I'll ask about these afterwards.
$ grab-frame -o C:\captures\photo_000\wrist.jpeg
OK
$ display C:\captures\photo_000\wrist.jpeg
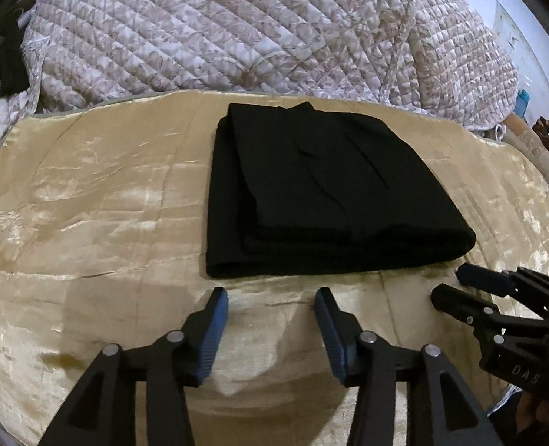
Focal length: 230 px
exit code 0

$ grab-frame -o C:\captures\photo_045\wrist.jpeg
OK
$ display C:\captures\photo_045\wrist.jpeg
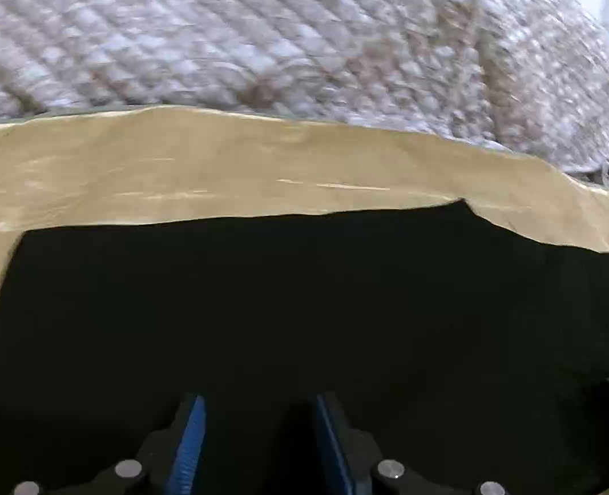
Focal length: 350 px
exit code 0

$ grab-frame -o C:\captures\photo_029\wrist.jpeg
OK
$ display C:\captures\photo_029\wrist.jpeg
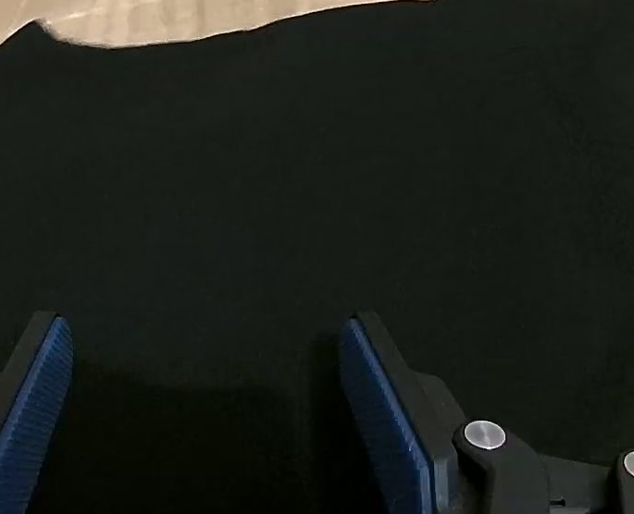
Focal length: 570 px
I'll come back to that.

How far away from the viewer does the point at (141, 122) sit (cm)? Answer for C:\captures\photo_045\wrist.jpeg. Estimated at 33.5 centimetres.
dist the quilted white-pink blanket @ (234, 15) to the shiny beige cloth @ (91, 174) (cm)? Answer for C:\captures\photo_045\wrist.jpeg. Around 29.0 centimetres, point to point.
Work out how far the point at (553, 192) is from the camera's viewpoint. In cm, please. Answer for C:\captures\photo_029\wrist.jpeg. Looks like 15.0 centimetres.
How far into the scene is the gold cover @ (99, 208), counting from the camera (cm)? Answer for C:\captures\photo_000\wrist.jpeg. 15.0 centimetres, roughly.
